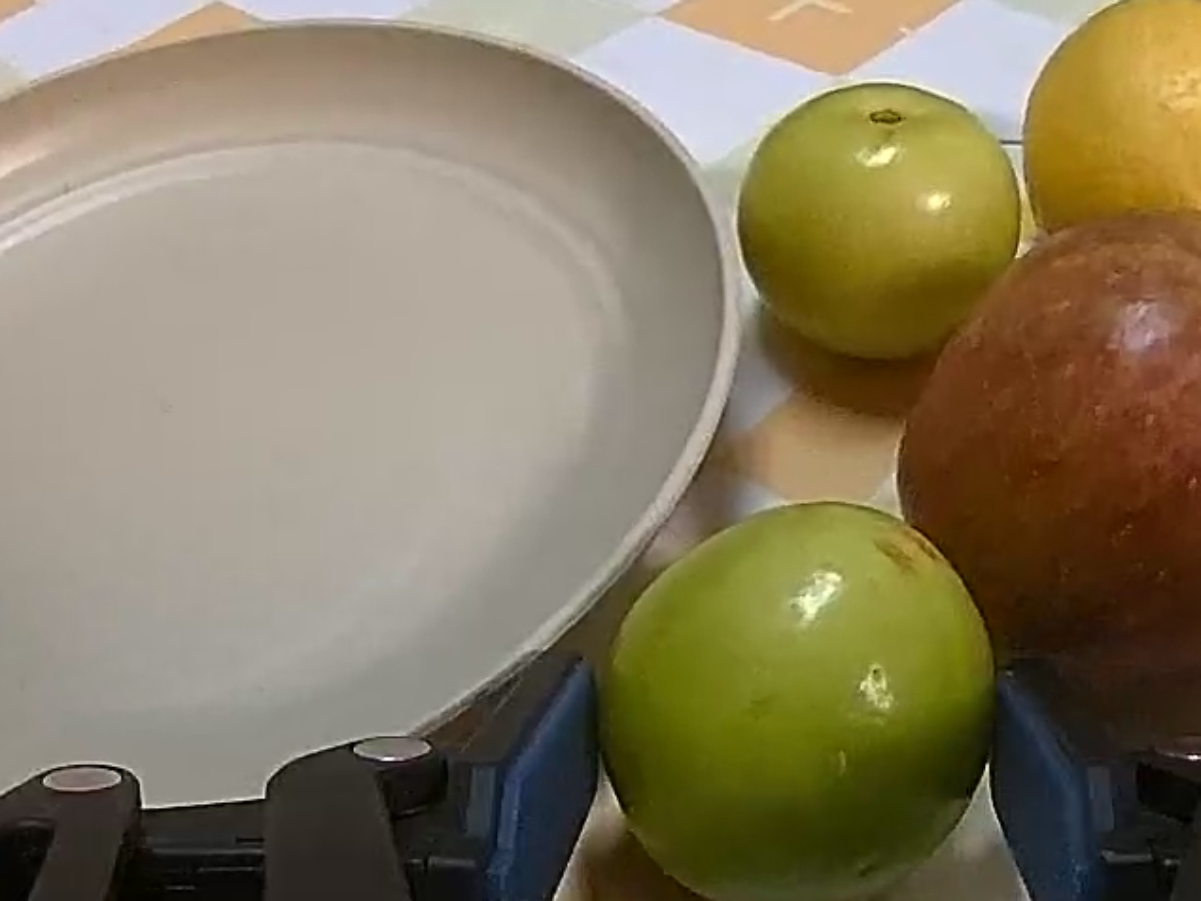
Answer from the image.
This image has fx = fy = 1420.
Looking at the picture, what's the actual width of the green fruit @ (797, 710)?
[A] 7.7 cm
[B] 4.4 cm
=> B
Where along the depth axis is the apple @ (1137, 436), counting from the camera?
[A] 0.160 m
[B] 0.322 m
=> A
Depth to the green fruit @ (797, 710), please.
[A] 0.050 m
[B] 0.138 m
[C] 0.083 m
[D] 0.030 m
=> B
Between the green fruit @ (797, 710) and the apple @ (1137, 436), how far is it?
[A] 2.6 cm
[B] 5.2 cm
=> B
